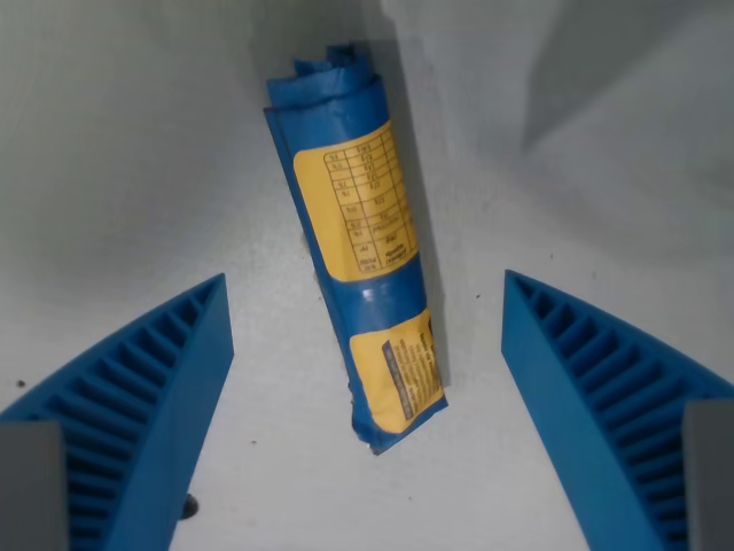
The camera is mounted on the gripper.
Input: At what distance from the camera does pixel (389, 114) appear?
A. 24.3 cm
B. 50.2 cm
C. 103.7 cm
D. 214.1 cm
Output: A
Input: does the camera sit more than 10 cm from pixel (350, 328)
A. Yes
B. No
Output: A
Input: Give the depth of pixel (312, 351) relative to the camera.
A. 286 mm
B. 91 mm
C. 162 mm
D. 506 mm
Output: A
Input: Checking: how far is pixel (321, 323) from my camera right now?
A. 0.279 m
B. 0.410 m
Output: A
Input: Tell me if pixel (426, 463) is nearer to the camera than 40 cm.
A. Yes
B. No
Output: A
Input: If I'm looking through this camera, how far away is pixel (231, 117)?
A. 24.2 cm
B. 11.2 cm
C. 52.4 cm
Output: A
